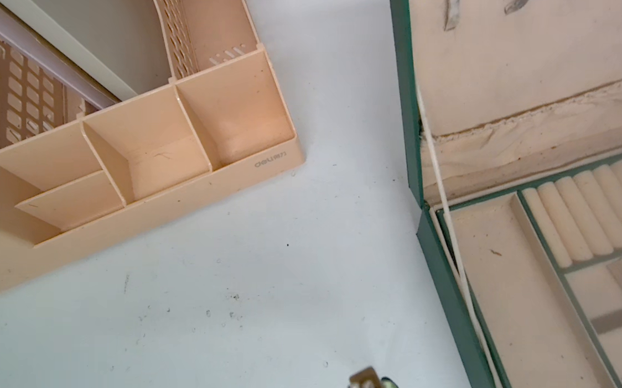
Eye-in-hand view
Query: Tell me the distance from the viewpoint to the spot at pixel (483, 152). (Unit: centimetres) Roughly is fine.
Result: 29 cm
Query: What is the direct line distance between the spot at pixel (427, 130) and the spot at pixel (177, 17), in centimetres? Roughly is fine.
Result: 35 cm
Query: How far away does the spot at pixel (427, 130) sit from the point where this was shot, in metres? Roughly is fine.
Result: 0.26 m
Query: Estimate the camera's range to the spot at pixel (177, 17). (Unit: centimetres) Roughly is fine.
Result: 46 cm
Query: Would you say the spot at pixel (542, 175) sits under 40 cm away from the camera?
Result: yep
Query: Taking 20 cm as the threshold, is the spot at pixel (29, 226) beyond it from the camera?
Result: yep
